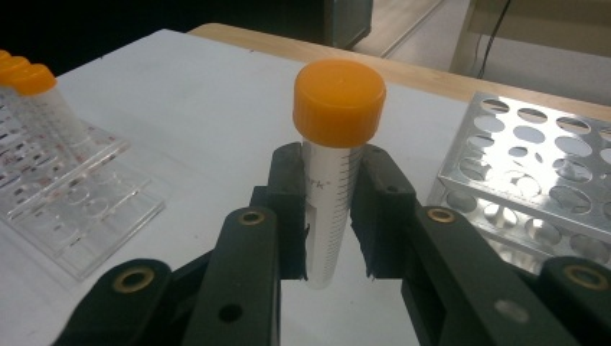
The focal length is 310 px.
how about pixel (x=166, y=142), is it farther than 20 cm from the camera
yes

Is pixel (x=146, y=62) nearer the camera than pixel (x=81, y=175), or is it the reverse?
The closer one is pixel (x=81, y=175).

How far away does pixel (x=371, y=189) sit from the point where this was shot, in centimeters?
About 8.1 cm.

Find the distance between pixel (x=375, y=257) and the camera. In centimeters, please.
Around 8.1 cm.

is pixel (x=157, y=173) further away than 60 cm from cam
no

